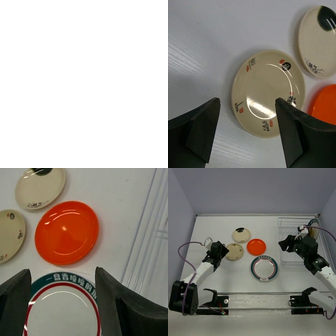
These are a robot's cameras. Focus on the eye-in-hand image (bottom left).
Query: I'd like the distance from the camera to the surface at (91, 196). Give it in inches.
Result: 18.2in
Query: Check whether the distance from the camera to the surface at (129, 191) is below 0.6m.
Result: yep
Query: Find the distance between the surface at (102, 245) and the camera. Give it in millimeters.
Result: 414mm
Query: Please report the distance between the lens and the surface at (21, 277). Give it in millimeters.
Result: 118mm
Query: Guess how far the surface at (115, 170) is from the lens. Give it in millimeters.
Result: 462mm
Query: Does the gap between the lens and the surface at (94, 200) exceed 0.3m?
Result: yep
